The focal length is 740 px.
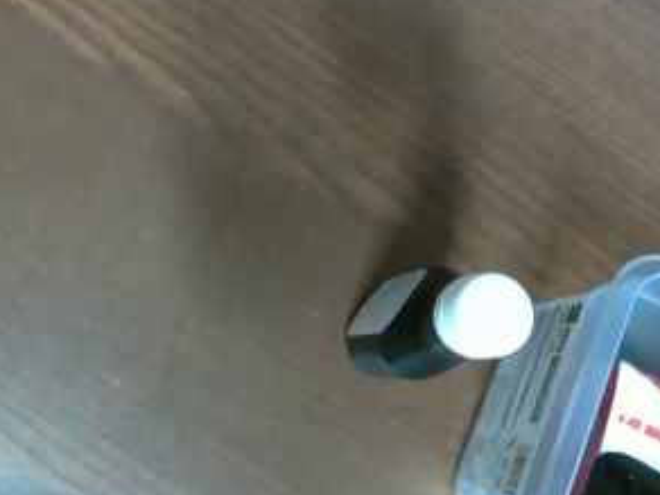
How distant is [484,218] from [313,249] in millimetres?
95

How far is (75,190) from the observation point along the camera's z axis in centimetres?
34.4

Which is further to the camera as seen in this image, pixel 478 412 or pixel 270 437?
pixel 478 412

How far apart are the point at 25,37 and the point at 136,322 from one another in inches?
6.04

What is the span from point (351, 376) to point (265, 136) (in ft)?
0.418

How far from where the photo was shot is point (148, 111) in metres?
0.360

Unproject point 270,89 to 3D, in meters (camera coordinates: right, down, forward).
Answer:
(-0.032, -0.082, 0.379)

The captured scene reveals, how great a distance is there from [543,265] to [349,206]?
0.108 metres

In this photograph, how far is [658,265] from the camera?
1.015ft

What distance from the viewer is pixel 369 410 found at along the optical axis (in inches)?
14.50

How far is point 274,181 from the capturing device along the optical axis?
37.2cm

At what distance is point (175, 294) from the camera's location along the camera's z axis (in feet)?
1.149

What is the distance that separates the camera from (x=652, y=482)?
89mm

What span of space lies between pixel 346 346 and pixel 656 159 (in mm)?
207

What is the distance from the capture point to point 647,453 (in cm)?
35.9

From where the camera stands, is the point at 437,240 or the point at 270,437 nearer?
the point at 270,437

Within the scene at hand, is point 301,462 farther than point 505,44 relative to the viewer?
No

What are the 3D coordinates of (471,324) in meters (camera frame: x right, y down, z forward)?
(0.048, 0.027, 0.268)

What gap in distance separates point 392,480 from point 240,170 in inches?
6.65

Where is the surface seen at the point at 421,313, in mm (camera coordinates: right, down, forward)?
(35, 26, 299)

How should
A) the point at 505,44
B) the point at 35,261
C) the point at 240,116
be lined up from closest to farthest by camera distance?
the point at 35,261 → the point at 240,116 → the point at 505,44

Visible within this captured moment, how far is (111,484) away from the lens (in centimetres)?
32.9

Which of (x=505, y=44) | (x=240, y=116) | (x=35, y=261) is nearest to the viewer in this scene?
(x=35, y=261)
